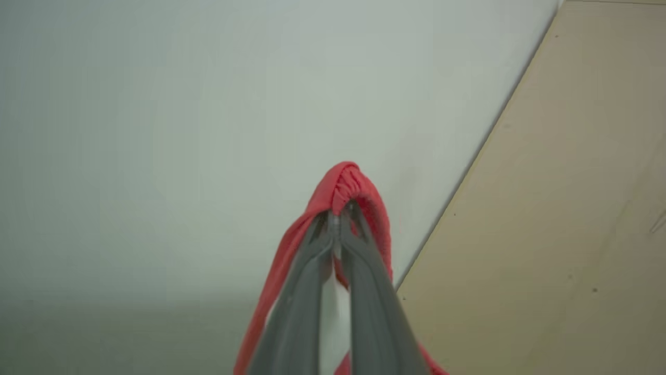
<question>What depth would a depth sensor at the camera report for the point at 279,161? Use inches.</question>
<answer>18.5 inches</answer>
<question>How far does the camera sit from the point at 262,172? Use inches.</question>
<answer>18.3 inches</answer>
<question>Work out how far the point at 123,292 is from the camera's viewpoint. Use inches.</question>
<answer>18.6 inches</answer>
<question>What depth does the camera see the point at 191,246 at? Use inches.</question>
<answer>18.2 inches</answer>
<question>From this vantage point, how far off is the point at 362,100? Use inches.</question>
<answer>19.5 inches</answer>
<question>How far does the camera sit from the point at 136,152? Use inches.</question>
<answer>15.9 inches</answer>
